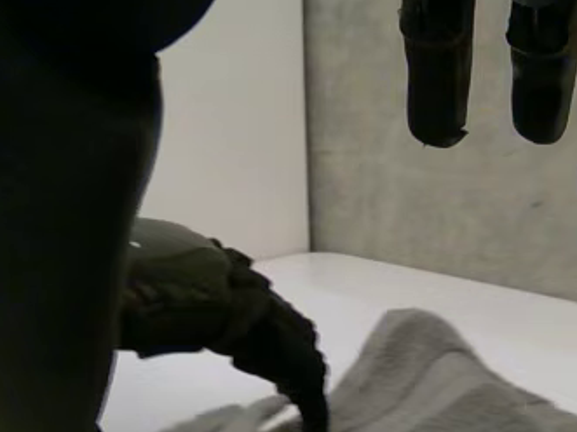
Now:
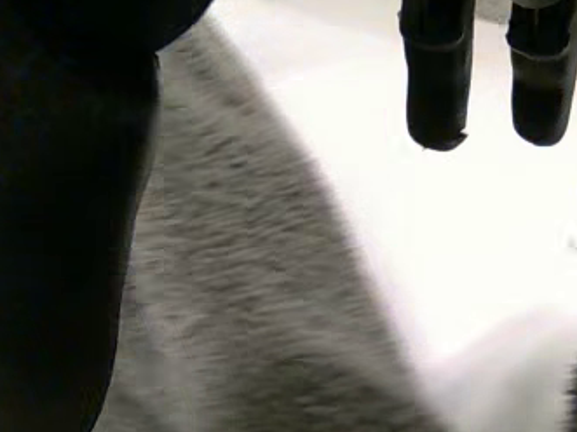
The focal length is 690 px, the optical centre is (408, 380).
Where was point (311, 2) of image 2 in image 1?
[357, 283]
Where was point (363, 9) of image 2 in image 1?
[405, 287]
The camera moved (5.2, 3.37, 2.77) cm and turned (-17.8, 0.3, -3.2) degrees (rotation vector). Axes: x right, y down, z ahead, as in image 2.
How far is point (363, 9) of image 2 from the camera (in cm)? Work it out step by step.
Match in image 1: (405, 287)
Lens distortion: small
With the camera's turn undone = (405, 287) rotated by (17.8, -0.3, 3.2) degrees = (413, 51)
Shift in x = 413 - 363 = 50 px
Pixels from centre = 413 - 408 = 5 px
Depth = (focal length * move right - pixels from centre * move ahead) / shift = (690 * 5.2 - 5 * 2.77) / 50 = (3588 - 13.85) / 50 = 3574.15 / 50 = 71.5 cm
